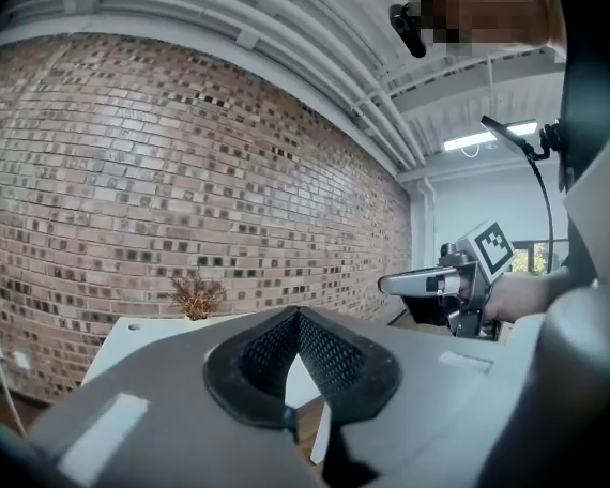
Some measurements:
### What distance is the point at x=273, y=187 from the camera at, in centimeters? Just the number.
93.1

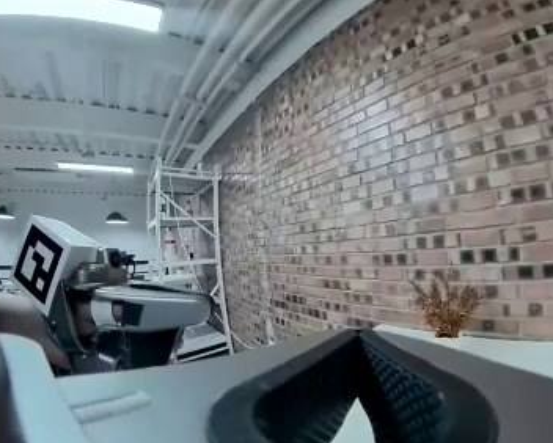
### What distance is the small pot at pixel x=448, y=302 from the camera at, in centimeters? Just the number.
52.0

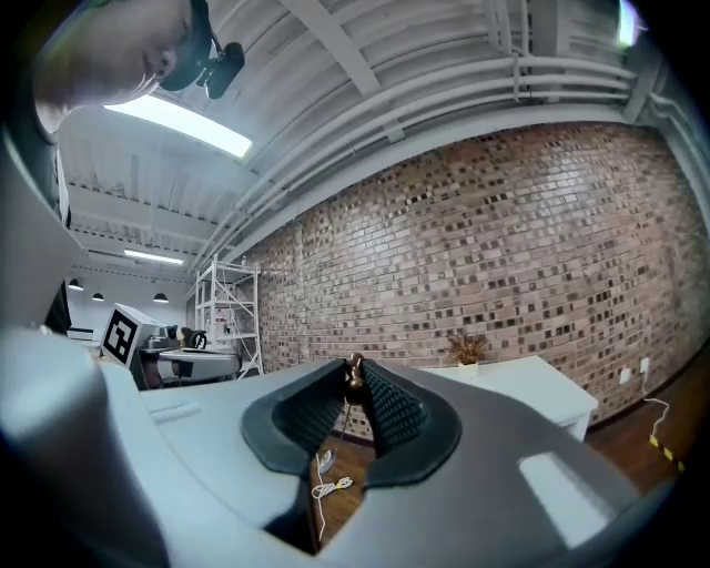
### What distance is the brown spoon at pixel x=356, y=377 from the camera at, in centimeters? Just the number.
9.5

